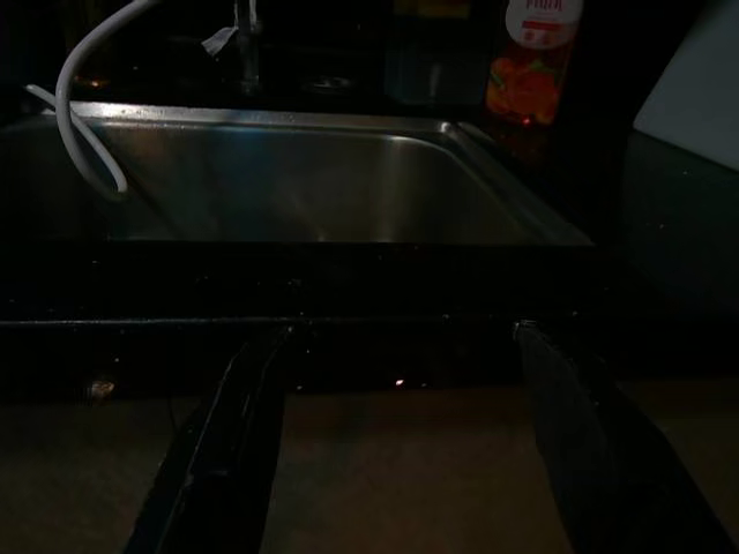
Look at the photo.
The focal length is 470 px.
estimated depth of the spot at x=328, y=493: 12.5 inches
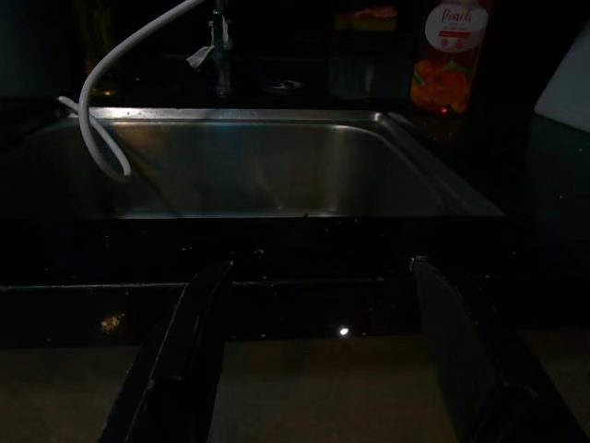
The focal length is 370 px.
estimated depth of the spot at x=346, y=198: 26.0 inches
